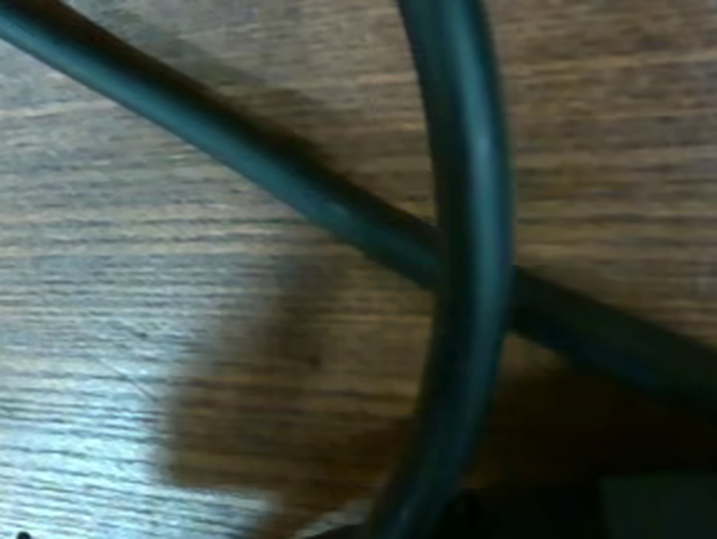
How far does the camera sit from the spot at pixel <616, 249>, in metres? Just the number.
0.082
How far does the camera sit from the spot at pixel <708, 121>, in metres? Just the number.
0.077
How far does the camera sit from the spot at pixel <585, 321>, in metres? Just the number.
0.081
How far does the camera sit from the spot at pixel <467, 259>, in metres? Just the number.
0.072
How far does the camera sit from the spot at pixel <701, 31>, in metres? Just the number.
0.075
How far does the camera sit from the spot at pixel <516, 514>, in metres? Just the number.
0.084
